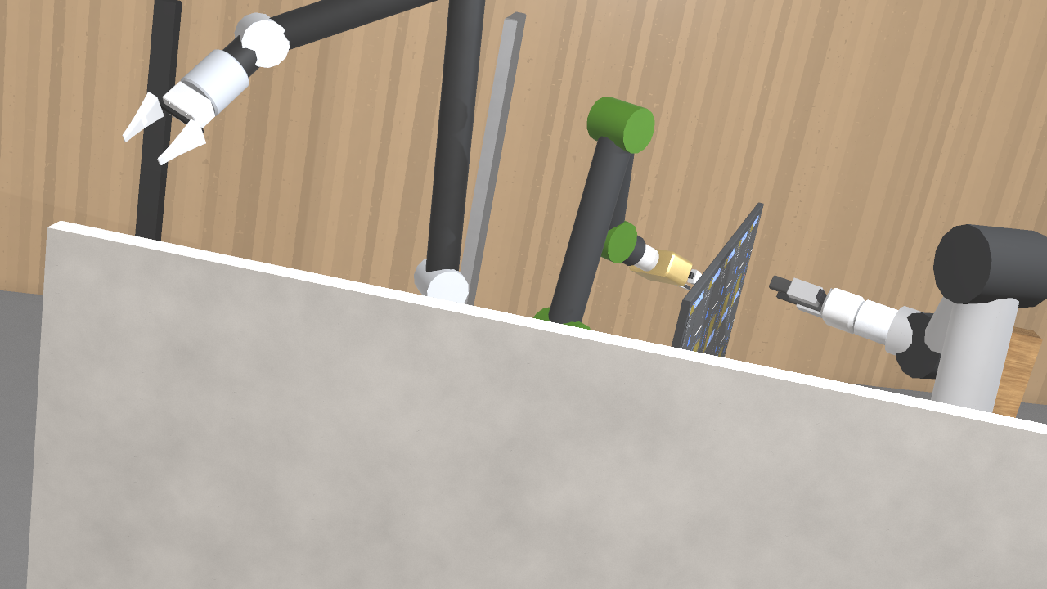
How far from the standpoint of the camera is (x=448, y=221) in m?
1.895

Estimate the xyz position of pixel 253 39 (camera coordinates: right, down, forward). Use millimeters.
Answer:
(-416, -392, 1773)

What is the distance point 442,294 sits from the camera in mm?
1925

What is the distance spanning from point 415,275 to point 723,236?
9.832 ft

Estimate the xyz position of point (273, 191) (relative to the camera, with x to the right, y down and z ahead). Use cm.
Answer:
(-95.5, -39.5, 440.6)

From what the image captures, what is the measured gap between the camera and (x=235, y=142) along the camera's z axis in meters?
4.321

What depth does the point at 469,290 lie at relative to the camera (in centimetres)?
346.1

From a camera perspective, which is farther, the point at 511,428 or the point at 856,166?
the point at 856,166

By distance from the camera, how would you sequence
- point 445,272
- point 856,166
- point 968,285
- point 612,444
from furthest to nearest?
point 856,166, point 445,272, point 968,285, point 612,444

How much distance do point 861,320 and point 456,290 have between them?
26.52 inches

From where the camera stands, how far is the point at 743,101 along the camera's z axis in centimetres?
460.1

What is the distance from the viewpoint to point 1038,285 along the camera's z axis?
50.02 inches

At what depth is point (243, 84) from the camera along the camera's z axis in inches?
69.76

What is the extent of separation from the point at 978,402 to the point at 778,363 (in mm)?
3793

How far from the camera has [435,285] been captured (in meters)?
1.915

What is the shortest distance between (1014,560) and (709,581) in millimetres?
214

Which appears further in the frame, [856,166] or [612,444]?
[856,166]

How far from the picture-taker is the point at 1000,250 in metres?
1.247

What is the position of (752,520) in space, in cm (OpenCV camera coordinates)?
(16.4, 16.2, 82.6)

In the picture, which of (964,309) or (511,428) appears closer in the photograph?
(511,428)

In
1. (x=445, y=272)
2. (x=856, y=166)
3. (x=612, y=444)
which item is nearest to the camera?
(x=612, y=444)

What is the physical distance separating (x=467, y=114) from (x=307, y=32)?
27.9 centimetres

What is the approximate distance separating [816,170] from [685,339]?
3.846 metres
